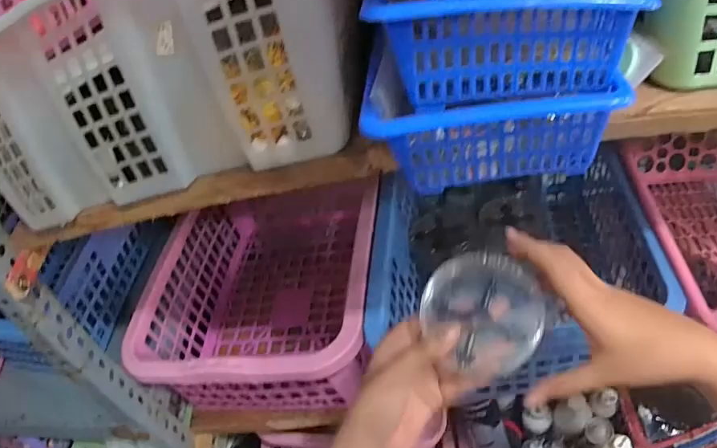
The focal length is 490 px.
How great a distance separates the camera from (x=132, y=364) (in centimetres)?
50.2

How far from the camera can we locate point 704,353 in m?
0.249

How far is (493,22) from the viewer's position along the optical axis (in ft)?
0.618

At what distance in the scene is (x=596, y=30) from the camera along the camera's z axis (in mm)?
187

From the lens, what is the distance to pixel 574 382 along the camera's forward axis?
28.7 centimetres

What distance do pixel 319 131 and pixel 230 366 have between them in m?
0.288

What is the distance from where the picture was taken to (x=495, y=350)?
0.338 meters

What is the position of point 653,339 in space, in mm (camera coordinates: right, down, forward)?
(184, 76, 266)

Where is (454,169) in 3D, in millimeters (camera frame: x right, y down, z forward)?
(49, -28, 248)

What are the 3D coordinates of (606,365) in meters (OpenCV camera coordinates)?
(0.155, 0.093, 0.278)

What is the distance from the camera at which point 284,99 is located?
0.928 ft

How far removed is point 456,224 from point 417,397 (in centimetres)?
32.9

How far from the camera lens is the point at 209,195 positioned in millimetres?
337

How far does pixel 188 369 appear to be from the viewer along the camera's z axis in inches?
19.15
